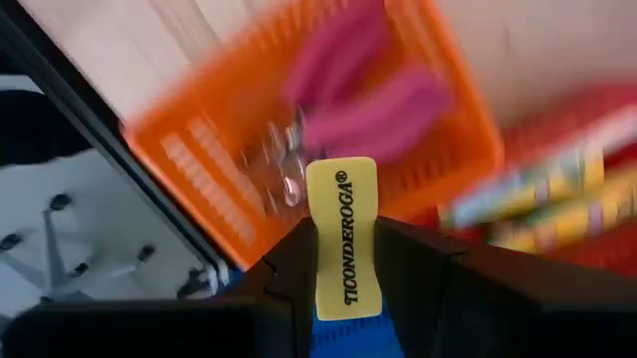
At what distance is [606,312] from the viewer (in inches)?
1.39

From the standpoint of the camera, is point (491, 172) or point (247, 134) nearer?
point (491, 172)

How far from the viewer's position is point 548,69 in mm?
175

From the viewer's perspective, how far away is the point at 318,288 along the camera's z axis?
3.91 inches

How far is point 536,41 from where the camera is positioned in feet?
0.56

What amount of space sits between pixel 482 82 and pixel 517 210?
77 mm

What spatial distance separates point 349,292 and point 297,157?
0.10 m

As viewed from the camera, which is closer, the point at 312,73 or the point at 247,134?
the point at 312,73

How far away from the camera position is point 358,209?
94 millimetres

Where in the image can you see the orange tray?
(215, 170)

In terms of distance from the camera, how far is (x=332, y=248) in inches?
3.77

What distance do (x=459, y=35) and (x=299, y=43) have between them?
8.6 cm

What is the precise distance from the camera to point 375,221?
97 millimetres

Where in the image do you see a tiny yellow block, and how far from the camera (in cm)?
(342,215), 9.4 cm

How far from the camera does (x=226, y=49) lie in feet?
0.61

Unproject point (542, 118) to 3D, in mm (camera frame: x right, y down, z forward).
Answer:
(130, -34, 185)

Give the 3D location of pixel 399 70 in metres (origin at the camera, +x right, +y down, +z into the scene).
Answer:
(0.046, -0.060, 0.181)

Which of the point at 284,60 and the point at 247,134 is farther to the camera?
the point at 247,134

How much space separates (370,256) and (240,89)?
0.458 ft
